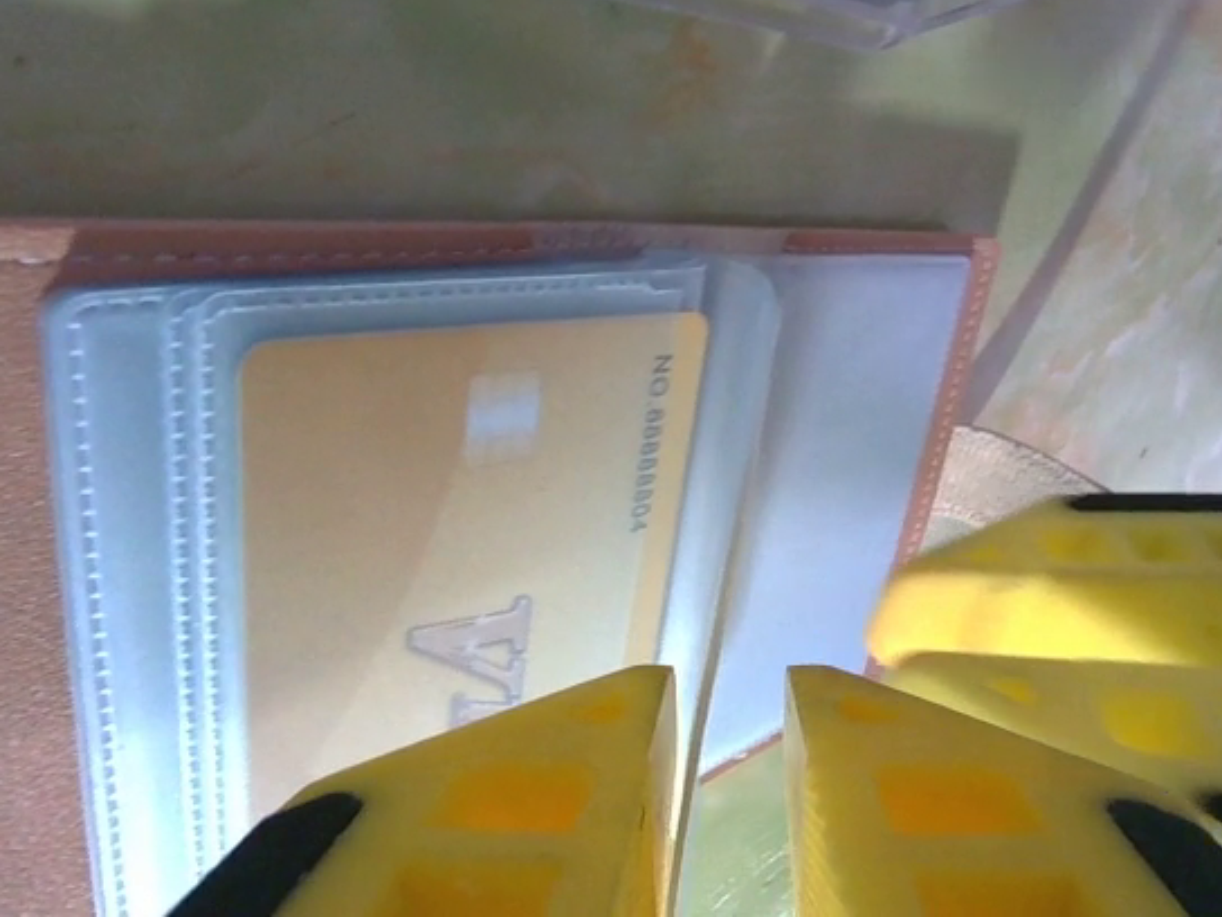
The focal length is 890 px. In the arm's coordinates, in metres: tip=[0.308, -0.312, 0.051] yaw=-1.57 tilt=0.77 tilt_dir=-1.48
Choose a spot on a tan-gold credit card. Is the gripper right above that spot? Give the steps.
Tan-gold credit card: pixel (450, 491)
Where the gripper would land: (591, 547)
Offset right in the picture ≈ -0.017 m
Offset up in the picture ≈ 0.016 m
Picture right, in the arm's axes = (cos(yaw), sin(yaw)) = (cos(-1.57), sin(-1.57)) = (0.001, -1.000)
Picture up, in the arm's axes = (-sin(yaw), cos(yaw)) = (1.000, 0.001)
Move = offset right × picture right + offset up × picture up = -0.017 × (0.001, -1.000) + 0.016 × (1.000, 0.001) = (0.016, 0.017) m
New position = tip + move = (0.308, -0.312) + (0.016, 0.017) = (0.324, -0.295) m
Distance to move = √(0.016² + 0.017²) = 0.023 m
Lined up (within 0.02 m)? 0.023 ≥ 0.02, so no
